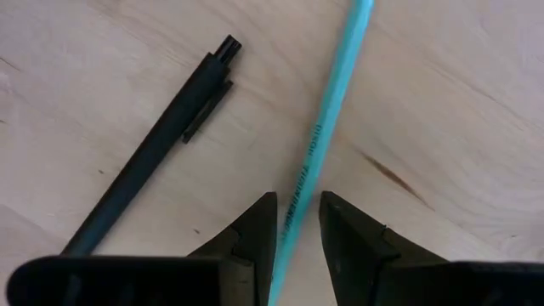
Suppose the black pen @ <161, 144> leans over sideways onto the pale teal pencil @ <331, 110>. Which side of the black pen @ <161, 144> should be propped, left or right, camera's view?
right

Seen by the camera, which item is not farther right, the pale teal pencil @ <331, 110> or the black pen @ <161, 144>?
the black pen

